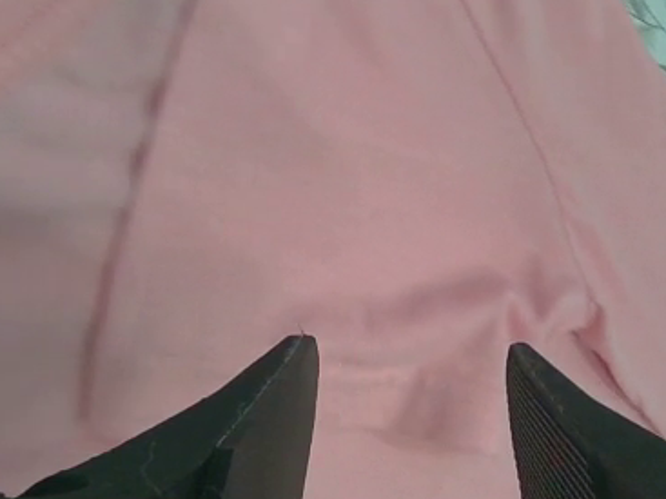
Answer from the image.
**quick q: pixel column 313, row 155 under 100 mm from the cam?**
Nope.

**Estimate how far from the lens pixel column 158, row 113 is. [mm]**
191

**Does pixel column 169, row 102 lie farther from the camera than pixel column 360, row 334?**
Nope.

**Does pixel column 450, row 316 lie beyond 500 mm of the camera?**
Nope.

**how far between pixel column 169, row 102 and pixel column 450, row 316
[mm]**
119

